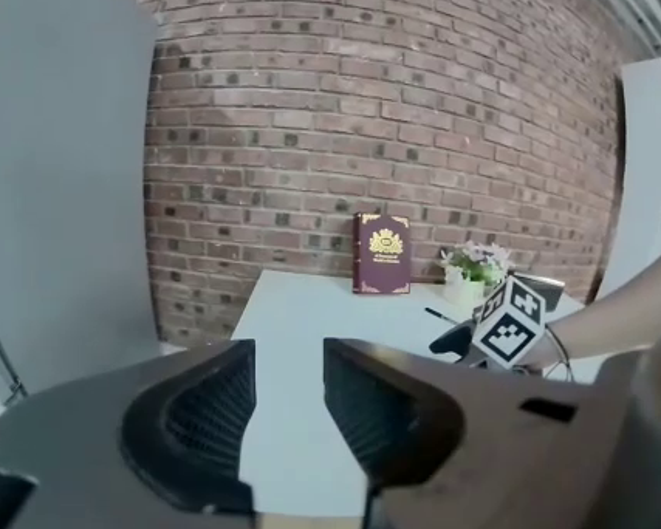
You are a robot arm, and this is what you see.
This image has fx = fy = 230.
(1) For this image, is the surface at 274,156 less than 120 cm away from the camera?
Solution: Yes.
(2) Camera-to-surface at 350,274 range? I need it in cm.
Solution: 76 cm.
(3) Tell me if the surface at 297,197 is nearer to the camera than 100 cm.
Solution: Yes.
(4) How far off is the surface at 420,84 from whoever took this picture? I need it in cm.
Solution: 56 cm.
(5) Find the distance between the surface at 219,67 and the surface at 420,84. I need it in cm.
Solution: 60 cm.
